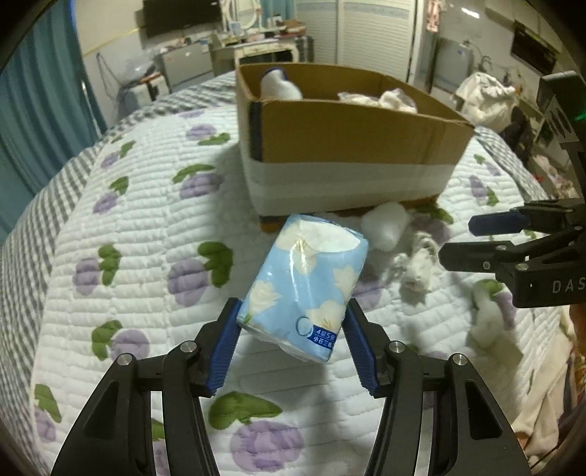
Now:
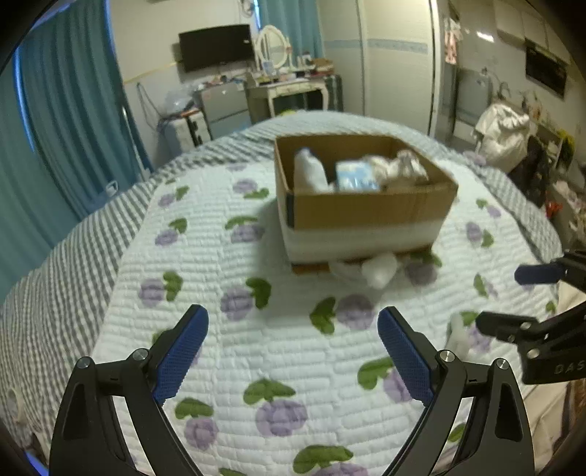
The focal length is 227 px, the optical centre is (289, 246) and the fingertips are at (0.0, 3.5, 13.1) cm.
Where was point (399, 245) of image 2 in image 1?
[406, 193]
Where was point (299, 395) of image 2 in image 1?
[287, 414]
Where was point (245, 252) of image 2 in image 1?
[198, 208]
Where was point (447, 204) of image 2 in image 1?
[464, 144]
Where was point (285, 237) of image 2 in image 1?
[249, 179]
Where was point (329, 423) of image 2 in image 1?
[336, 450]
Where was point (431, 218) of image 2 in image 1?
[445, 159]
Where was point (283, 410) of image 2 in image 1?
[267, 435]
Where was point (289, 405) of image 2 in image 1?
[275, 428]
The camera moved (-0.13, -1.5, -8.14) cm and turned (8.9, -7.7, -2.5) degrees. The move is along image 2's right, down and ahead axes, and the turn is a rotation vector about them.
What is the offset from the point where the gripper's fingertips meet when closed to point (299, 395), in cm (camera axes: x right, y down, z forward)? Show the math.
Match in image 1: (287, 414)
Lens distortion: significant, but it mostly cancels in the depth
With the camera's turn undone = (287, 414) rotated by (-8.9, 7.7, 2.5) degrees = (310, 478)
Disparity in y = 478 - 395 = 83 px
Pixels from centre = 478 - 246 = 232 px
Depth = (focal length × move down - pixels from centre × move ahead) / disparity = (227 × (-1.5) - 232 × (-8.14)) / 83 = (-340.5 - (-1888.48)) / 83 = 1547.98 / 83 = 18.7 cm
Right of the camera ≈ 1.0 cm
Down from the camera ≈ 14.7 cm
Offset = (right, down, depth) - fingertips = (1.0, 14.7, 18.7) - (0.0, 3.5, 13.1) = (1.0, 11.2, 5.6) cm
Between the fingers? no
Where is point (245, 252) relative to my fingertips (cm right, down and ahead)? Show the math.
Match in image 1: (198, 208)
Lens distortion: too large to triangulate
Depth ≈ 30.7 cm
Right of the camera = (x - centre x) × depth / focal length = (245 - 289) × 30.7 / 227 = -6.0 cm
Down from the camera = (y - centre y) × depth / focal length = (252 - 246) × 30.7 / 227 = 0.8 cm
Offset = (right, down, depth) - fingertips = (-6.0, 0.8, 30.7) - (0.0, 3.5, 13.1) = (-6.0, -2.7, 17.6) cm
Between the fingers? no
